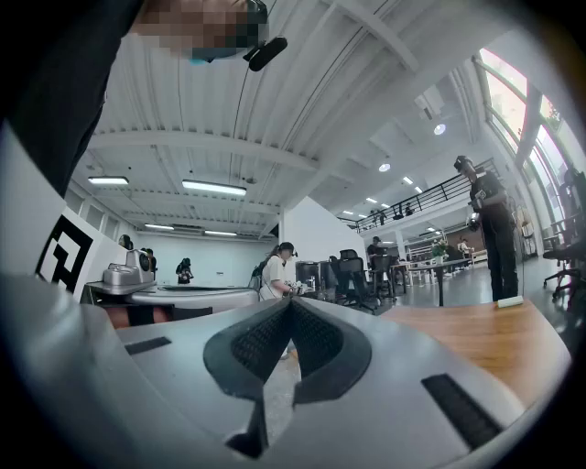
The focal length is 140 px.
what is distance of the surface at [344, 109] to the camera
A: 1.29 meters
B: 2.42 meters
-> A
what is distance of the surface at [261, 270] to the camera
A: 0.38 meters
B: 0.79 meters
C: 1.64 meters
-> C
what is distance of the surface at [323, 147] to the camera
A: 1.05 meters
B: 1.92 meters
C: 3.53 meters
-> B
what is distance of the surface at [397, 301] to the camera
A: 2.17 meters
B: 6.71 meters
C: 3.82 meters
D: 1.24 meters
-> A
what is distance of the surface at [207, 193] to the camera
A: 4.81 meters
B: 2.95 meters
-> B
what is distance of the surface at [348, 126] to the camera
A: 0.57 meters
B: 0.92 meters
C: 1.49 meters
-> C
